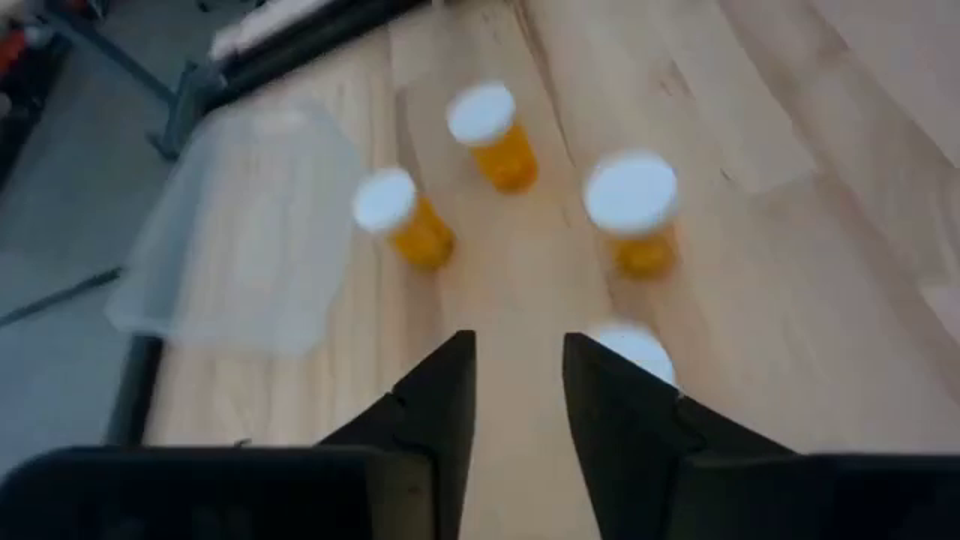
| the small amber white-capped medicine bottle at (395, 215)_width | 39 mm |
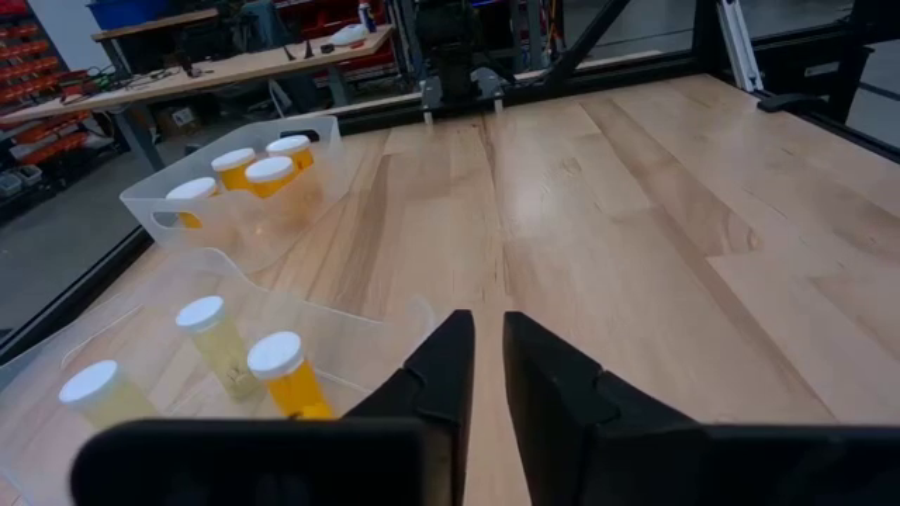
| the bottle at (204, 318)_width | 24 mm |
